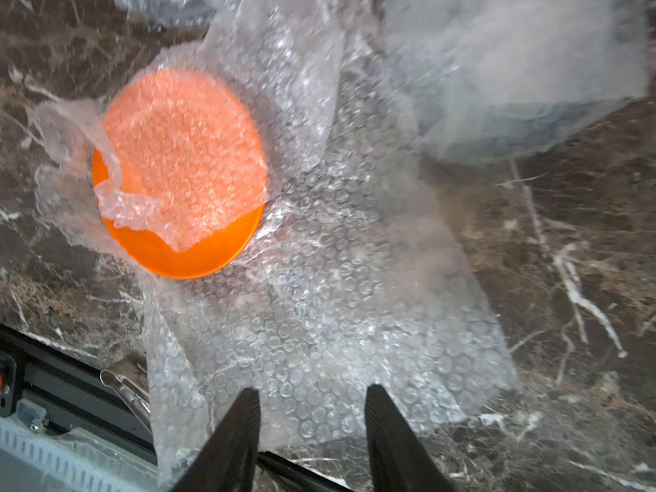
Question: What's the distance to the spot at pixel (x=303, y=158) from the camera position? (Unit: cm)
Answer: Approximately 21.7 centimeters.

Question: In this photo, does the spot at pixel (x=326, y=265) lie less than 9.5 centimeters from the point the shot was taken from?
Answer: No

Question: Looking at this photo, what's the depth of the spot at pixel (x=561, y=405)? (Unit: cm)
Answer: Around 21.9 centimeters.

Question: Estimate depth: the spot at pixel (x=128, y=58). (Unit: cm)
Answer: Its depth is about 22.3 centimeters.

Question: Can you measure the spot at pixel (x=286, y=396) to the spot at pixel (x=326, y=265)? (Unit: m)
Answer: Estimated: 0.116 meters.

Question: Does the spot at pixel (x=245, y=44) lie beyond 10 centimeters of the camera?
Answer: Yes

